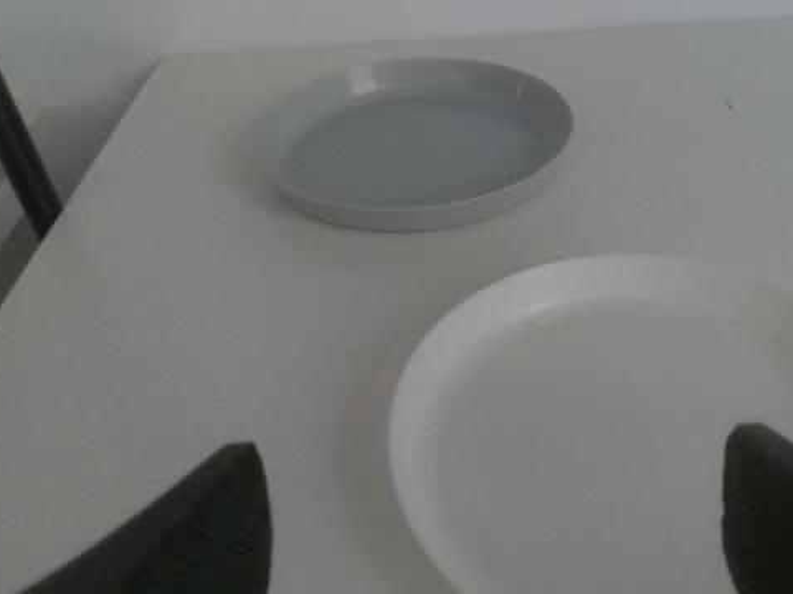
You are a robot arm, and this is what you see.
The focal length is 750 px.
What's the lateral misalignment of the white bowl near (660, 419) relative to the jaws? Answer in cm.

6.8 centimetres right to line up with the white bowl near (660, 419).

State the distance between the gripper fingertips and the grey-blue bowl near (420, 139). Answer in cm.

39.3 centimetres in a straight line.

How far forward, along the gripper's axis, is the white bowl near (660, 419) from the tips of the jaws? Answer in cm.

That'd be 15.8 centimetres.

